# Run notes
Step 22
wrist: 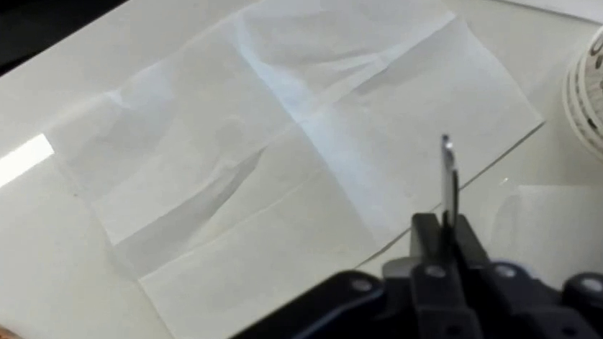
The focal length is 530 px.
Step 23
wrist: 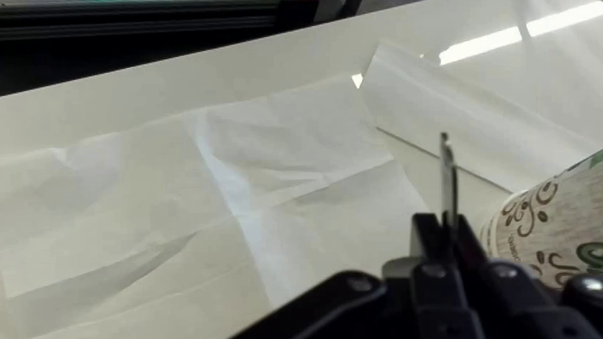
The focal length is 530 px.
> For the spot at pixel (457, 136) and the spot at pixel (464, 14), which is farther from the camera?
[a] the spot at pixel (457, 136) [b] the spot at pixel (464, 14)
[b] the spot at pixel (464, 14)
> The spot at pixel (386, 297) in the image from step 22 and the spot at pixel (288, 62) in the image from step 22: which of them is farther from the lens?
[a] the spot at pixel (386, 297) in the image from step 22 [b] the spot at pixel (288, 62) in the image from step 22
[b] the spot at pixel (288, 62) in the image from step 22
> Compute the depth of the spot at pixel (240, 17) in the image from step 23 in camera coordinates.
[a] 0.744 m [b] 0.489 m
[b] 0.489 m
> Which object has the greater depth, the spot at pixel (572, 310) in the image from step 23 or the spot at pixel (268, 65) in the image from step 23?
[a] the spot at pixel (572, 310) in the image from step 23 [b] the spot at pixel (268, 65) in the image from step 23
[b] the spot at pixel (268, 65) in the image from step 23
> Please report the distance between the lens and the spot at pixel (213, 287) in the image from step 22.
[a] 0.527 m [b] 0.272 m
[b] 0.272 m
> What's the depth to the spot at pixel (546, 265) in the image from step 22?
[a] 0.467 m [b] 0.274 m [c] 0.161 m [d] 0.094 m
[b] 0.274 m
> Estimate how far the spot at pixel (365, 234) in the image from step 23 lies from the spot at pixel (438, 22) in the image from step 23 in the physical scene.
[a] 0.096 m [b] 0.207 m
[b] 0.207 m
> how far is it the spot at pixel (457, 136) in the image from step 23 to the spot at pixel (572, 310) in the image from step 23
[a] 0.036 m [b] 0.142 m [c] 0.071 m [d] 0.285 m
[d] 0.285 m
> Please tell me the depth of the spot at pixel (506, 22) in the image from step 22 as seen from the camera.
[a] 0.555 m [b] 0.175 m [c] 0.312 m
[c] 0.312 m
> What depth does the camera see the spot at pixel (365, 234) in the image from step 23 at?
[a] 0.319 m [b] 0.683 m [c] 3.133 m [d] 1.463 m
[a] 0.319 m
